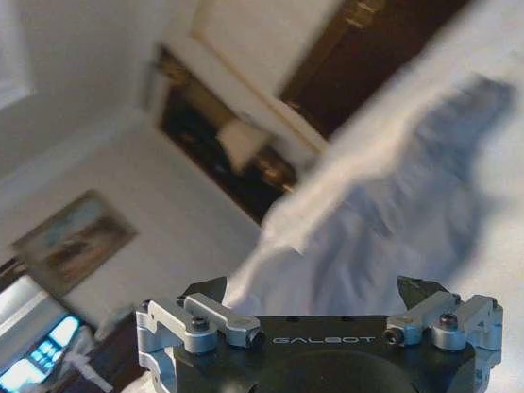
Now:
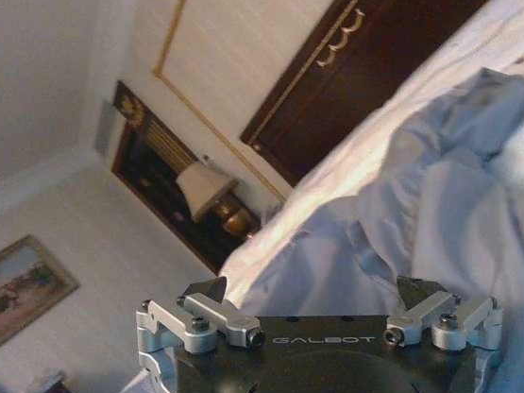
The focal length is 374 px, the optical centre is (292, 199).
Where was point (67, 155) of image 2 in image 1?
[116, 114]
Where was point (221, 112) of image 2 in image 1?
[258, 71]
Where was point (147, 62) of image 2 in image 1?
[186, 24]
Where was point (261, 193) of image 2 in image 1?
[297, 147]
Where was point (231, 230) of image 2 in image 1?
[270, 182]
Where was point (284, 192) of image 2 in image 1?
[319, 146]
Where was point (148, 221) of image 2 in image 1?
[193, 174]
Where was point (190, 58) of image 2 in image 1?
[227, 19]
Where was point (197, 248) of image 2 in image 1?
[239, 198]
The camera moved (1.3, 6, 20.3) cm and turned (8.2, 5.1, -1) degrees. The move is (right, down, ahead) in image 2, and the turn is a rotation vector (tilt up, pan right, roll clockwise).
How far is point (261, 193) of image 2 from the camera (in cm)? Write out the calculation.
Same point in image 1: (297, 147)
Lens distortion: small
Corrected for the turn = (297, 147) rotated by (-8.2, -5.1, 1) degrees = (264, 201)
Disparity in y = 201 - 193 = 8 px, too small to triangulate
Depth by eye ≈ 285.3 cm
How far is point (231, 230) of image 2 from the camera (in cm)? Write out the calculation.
Same point in image 1: (270, 182)
Lens distortion: small
Corrected for the turn = (270, 182) rotated by (-8.2, -5.1, 1) degrees = (236, 235)
Disparity in x = 236 - 231 = 5 px, too small to triangulate
Depth by eye ≈ 276.9 cm
